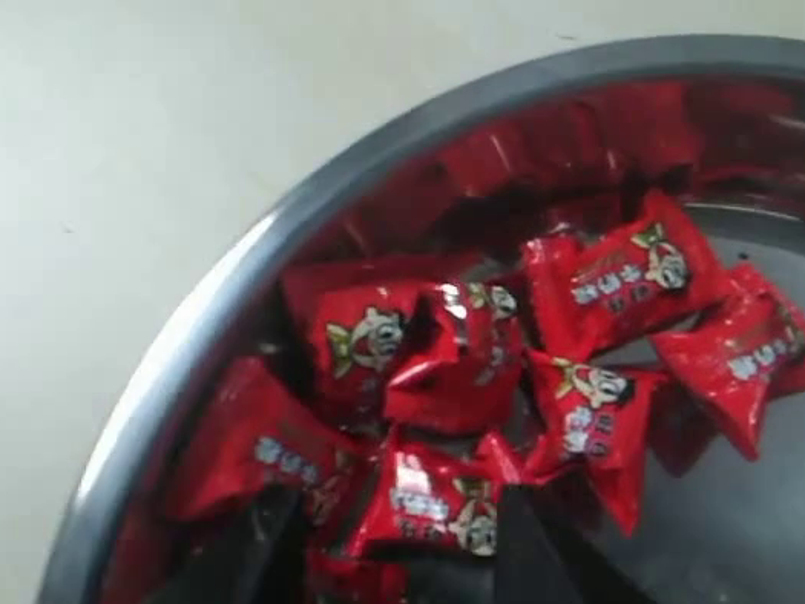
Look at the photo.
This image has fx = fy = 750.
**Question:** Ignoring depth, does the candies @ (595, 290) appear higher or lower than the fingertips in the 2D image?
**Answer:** higher

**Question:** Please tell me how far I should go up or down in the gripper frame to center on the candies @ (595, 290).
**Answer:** up by 2.7 centimeters

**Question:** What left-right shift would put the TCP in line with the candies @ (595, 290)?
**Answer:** right by 3.9 centimeters

